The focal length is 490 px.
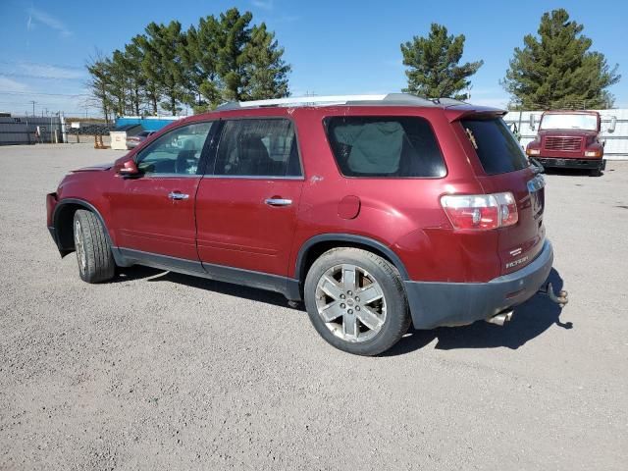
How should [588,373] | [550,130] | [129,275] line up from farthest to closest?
[550,130], [129,275], [588,373]

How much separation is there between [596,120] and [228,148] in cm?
1647

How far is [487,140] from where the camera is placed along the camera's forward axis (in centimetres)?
329

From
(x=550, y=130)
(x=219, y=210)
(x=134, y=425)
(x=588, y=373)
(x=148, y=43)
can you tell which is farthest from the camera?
(x=148, y=43)

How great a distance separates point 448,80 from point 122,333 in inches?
1609

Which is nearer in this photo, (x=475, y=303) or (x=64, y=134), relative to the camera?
(x=475, y=303)

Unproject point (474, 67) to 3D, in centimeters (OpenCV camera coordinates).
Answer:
(1321, -1385, 4006)

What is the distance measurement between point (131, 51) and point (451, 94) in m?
35.2

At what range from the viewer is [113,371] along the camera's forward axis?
10.6ft

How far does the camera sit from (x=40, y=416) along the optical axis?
2732 mm

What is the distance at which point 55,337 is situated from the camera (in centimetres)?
371

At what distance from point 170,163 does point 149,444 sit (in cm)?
254

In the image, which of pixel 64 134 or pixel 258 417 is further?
pixel 64 134

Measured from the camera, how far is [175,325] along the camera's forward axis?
13.0 feet

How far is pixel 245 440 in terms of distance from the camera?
2.55 meters

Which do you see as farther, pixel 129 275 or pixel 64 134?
pixel 64 134

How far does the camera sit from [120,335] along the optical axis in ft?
12.4

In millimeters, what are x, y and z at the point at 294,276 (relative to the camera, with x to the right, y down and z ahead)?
(-142, 302, 3613)

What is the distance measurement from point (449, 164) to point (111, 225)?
3263 mm

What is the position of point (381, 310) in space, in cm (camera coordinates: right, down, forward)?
(46, 52, 336)

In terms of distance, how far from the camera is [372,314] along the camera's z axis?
131 inches

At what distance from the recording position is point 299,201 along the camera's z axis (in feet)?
11.3

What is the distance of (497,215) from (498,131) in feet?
2.82
